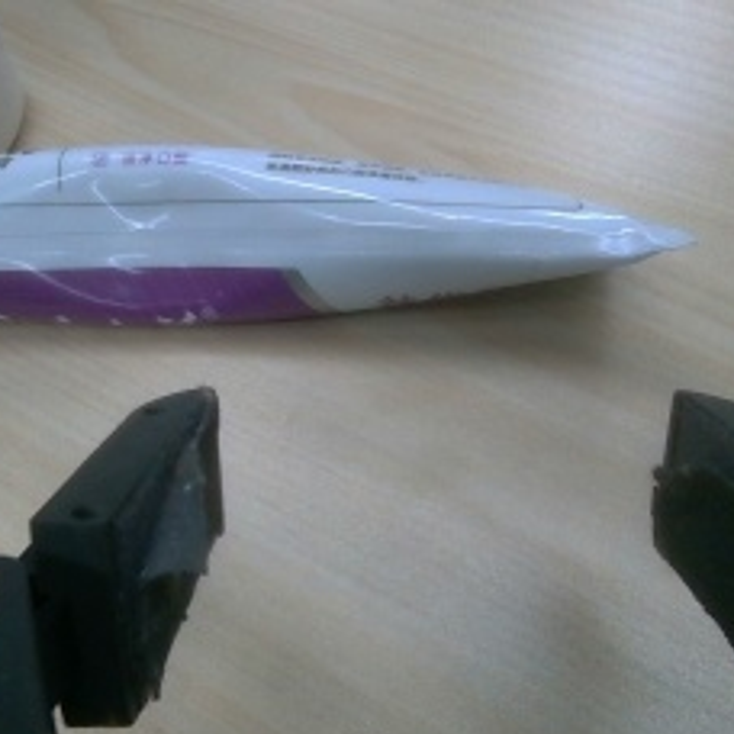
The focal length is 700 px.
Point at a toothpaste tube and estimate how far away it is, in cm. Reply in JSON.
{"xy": [78, 233], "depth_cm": 14.3}
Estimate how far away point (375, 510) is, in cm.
13.8
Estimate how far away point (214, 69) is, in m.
0.20
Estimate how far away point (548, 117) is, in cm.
19.2
